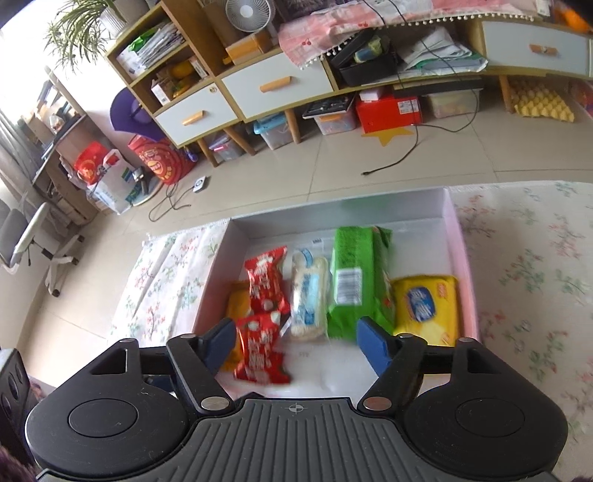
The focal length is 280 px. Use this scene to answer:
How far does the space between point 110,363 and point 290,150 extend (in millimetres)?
1114

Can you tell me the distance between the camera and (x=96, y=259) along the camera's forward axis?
143.5 centimetres

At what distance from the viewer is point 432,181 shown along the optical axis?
70.8cm

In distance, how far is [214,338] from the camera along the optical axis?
0.109 metres

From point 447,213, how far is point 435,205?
16 millimetres

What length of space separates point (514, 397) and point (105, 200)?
1.964 meters

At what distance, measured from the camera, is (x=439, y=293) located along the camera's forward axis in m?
0.208

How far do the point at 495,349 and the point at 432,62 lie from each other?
0.858 meters

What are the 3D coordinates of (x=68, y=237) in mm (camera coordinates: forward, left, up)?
(1842, 2051, 166)

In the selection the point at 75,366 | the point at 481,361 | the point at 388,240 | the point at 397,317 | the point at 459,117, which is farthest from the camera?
the point at 75,366

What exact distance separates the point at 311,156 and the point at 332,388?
0.920m

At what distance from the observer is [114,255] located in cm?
132.6

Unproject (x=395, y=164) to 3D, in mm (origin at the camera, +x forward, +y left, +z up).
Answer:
(800, -308, 287)

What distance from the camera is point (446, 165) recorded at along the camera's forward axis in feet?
2.339

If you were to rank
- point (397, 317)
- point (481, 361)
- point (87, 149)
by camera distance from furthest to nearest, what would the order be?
point (87, 149) → point (397, 317) → point (481, 361)

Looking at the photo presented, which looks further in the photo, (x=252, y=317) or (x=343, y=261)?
(x=252, y=317)

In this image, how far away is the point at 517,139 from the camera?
638 millimetres

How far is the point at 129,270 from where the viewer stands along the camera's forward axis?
115.5 cm

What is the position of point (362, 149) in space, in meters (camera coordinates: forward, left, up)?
(0.898, -0.228, 0.370)

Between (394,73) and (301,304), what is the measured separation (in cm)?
84.1

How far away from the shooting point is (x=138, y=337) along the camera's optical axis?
35.6cm

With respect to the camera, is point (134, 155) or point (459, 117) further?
point (134, 155)

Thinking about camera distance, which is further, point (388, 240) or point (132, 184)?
point (132, 184)
